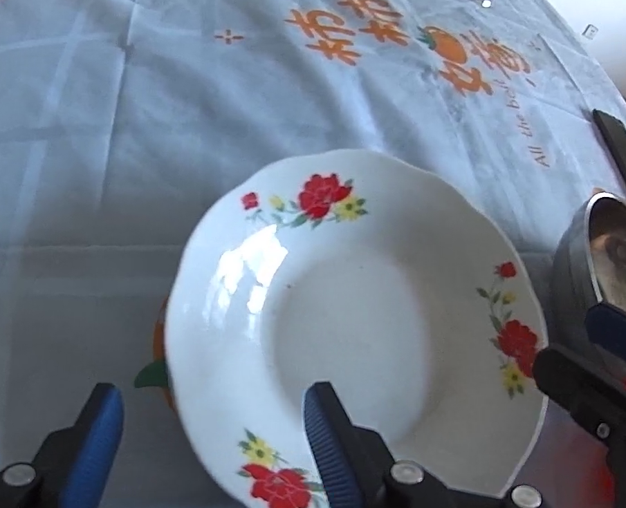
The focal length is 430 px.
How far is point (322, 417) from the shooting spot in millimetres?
101

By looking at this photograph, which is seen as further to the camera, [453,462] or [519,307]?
[519,307]

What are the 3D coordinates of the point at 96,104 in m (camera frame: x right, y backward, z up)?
(-0.133, -0.232, 0.100)

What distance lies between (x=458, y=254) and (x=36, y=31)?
1.133 ft

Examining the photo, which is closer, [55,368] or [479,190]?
[55,368]

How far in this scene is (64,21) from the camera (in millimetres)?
265

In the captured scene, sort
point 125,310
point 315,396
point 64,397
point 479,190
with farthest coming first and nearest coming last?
point 479,190, point 125,310, point 64,397, point 315,396

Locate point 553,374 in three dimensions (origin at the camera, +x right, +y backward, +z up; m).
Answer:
(0.088, -0.130, -0.039)

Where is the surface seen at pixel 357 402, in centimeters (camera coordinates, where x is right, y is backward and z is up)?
(2.2, -18.2, -6.6)

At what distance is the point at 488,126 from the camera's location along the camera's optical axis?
1.056 ft

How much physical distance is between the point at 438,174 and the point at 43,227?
0.24 m

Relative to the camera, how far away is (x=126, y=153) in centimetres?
22.1

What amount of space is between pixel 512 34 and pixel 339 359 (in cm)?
48.2

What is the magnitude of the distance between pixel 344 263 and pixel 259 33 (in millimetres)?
207

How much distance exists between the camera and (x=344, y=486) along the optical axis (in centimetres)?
8.2

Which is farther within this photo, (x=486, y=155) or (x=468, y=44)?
(x=468, y=44)

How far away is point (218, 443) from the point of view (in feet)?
0.43

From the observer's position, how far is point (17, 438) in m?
0.14

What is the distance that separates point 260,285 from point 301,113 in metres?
0.14

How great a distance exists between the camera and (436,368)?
0.20 m

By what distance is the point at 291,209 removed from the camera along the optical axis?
191 millimetres

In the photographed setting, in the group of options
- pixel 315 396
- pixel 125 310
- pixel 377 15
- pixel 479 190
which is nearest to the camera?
pixel 315 396
